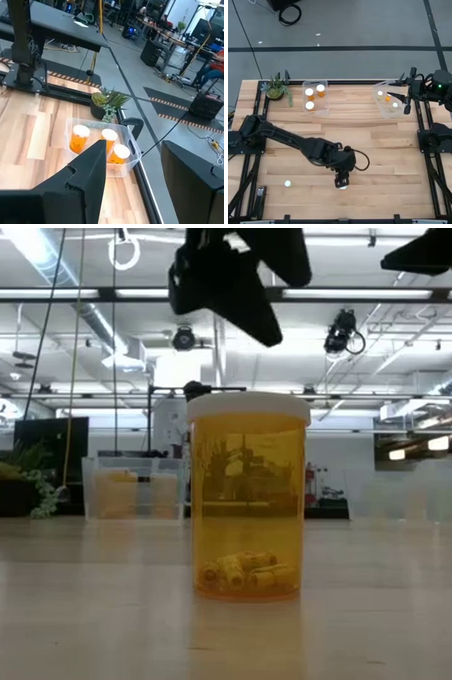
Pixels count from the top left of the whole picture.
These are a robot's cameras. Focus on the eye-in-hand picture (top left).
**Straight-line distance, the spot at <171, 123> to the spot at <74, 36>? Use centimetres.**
Roughly 225.6 centimetres in a straight line.

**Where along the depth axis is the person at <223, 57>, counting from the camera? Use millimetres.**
About 4261 millimetres from the camera.

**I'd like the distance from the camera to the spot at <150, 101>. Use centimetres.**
It's roughly 340.3 centimetres from the lens.

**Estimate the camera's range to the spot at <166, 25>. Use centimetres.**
Around 513.4 centimetres.

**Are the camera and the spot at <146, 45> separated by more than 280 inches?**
Nope

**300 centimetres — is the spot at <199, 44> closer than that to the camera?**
Nope

